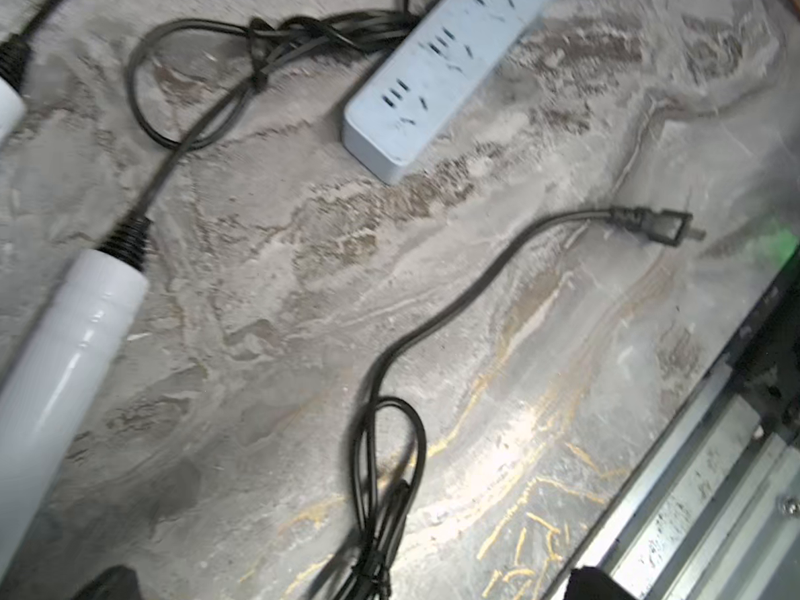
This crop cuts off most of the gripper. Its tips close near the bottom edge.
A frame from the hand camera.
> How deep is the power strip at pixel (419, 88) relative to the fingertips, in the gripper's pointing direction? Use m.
Estimated 0.216 m.
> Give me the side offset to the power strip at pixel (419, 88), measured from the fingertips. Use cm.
Something like 3.6 cm right.
